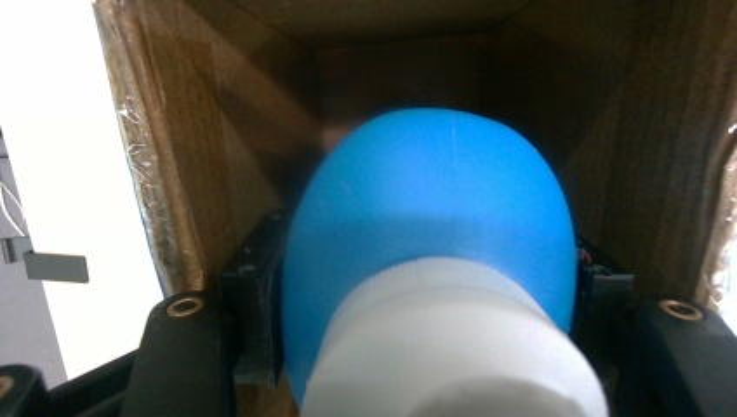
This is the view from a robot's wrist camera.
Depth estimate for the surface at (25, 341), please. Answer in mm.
293 mm.
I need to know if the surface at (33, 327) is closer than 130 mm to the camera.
Nope.
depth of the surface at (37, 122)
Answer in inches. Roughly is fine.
10 in.
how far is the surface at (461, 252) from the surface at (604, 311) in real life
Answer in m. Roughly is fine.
0.03 m.
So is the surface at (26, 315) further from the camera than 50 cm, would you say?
Nope.
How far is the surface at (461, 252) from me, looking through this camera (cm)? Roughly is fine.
7 cm.
